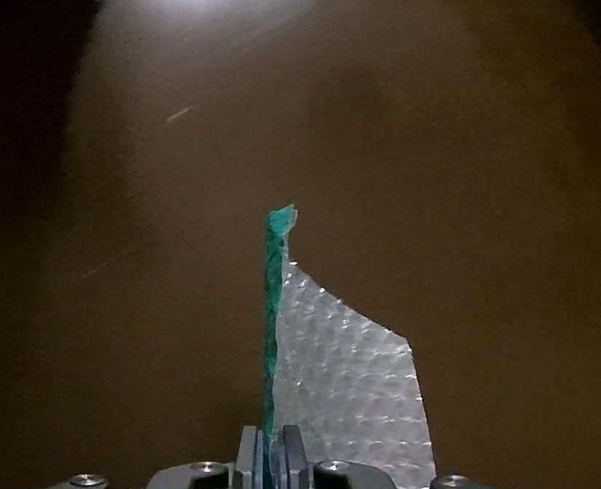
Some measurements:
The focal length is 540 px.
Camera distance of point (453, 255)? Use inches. Looks like 12.6 inches.
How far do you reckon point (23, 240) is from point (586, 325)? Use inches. Around 13.5 inches, point to point.
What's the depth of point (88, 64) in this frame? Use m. 0.345 meters or so.
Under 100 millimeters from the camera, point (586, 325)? no
